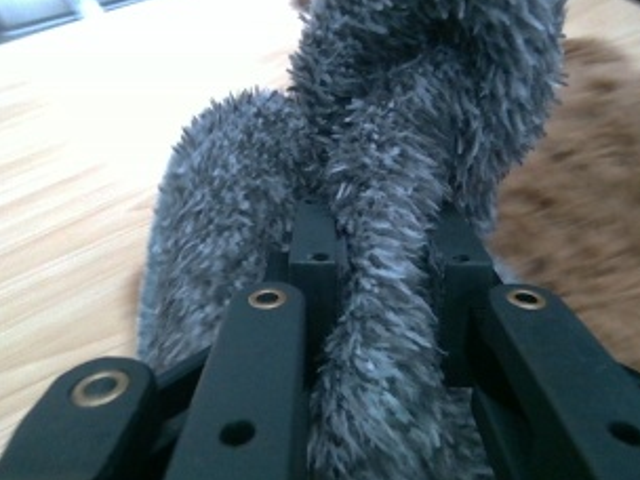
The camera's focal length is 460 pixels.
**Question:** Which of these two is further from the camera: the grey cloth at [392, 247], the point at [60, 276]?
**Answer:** the point at [60, 276]

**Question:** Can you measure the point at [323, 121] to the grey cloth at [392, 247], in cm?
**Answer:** 4.0cm

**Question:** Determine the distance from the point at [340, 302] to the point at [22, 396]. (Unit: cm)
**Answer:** 19.1cm

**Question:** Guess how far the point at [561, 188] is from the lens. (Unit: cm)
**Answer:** 27.7cm

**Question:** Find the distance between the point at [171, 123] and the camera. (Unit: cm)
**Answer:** 31.0cm

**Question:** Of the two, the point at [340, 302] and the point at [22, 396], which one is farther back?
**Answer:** the point at [22, 396]

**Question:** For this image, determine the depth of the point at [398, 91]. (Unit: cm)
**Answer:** 10.0cm

